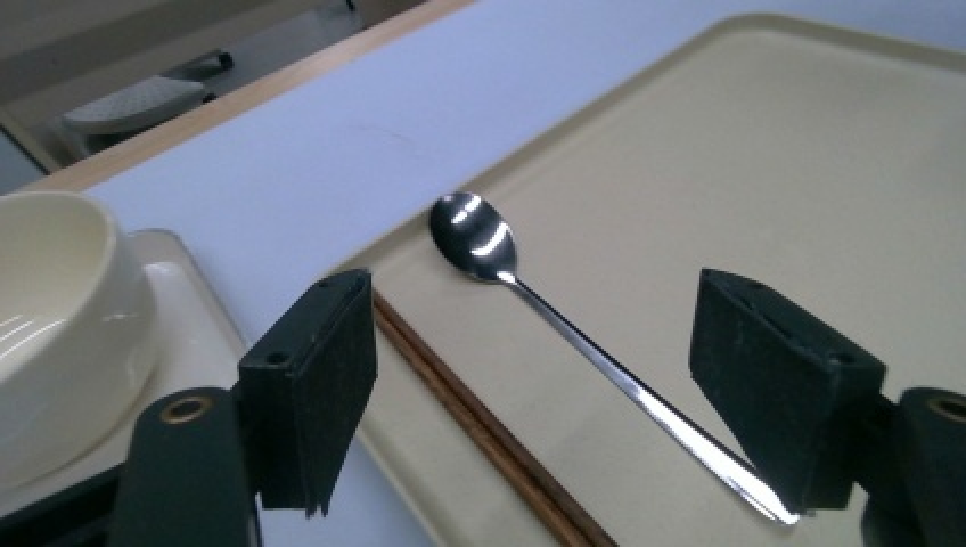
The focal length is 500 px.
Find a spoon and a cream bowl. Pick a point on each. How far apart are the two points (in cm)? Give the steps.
Spoon: at (470, 233), depth ≈ 22.7 cm
Cream bowl: at (78, 308), depth ≈ 15.5 cm
Offset in the image plane ≈ 12.5 cm
Depth offset = 22.7 - 15.5 = 7.2 cm
Total distance = √(offset in the image plane² + depth offset²) = √(12.5² + 7.2²) = 14.4 cm
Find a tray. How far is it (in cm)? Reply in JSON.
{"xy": [762, 165], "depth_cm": 25.6}
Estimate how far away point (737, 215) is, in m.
0.235
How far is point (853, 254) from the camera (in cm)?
21.2
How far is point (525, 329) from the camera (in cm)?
20.7
